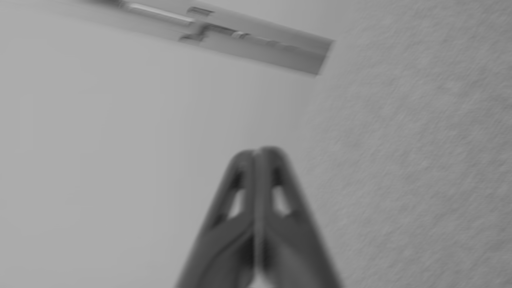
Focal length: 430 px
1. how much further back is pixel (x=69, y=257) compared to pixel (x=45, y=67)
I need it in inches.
approximately 11.0 inches
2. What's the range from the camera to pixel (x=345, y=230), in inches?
approximately 11.8 inches
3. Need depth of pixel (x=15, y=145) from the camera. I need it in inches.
approximately 33.1 inches
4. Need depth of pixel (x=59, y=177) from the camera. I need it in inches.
approximately 35.3 inches
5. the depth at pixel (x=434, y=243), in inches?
approximately 8.5 inches
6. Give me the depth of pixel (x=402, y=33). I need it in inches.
approximately 11.1 inches
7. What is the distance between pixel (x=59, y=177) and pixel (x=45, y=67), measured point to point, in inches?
approximately 10.1 inches
